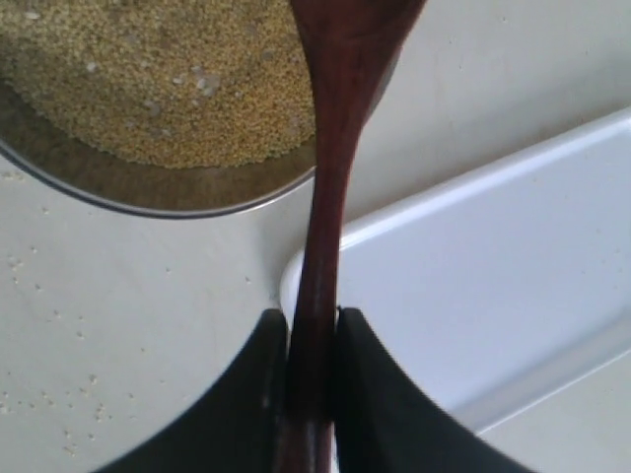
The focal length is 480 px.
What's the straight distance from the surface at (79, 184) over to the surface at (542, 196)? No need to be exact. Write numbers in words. twenty-six centimetres
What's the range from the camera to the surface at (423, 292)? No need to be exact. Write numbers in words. twenty-nine centimetres
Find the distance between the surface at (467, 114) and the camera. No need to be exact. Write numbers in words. twenty-six centimetres
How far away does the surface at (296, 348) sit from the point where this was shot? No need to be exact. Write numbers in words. ten centimetres
